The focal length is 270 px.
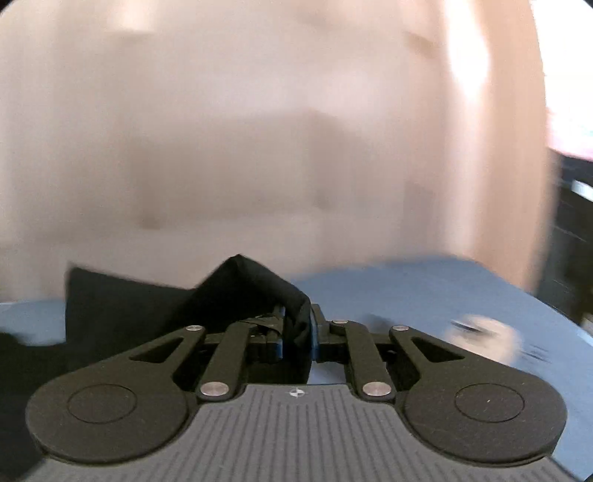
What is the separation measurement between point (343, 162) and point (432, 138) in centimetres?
20.4

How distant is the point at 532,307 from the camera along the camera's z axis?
1.065ft

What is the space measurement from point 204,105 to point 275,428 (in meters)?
0.503

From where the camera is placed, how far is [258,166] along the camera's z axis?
19.09 inches

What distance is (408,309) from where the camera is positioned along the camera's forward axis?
0.389m

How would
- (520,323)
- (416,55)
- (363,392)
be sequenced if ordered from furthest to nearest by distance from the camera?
(416,55) → (520,323) → (363,392)

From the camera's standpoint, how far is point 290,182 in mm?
502

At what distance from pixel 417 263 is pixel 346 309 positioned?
0.226 metres

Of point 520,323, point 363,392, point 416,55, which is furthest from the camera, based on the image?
point 416,55

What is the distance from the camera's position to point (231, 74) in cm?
42.1

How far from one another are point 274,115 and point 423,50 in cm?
35.0

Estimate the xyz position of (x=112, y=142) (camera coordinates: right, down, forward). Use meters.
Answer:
(-0.339, -0.194, 0.418)

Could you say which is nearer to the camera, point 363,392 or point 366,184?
point 363,392

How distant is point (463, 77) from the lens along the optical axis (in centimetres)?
45.6

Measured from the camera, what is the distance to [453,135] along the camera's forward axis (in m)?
0.495

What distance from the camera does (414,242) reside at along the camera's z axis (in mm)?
558

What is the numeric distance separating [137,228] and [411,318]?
1.639ft

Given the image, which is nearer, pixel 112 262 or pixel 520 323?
pixel 520 323

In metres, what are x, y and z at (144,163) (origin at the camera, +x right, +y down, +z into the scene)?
(-0.273, -0.151, 0.445)

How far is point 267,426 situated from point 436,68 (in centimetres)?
64.8

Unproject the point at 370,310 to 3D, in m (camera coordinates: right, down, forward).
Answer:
(0.113, 0.095, 0.398)

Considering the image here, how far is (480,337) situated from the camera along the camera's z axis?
29.4 centimetres

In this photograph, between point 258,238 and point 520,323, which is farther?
point 258,238
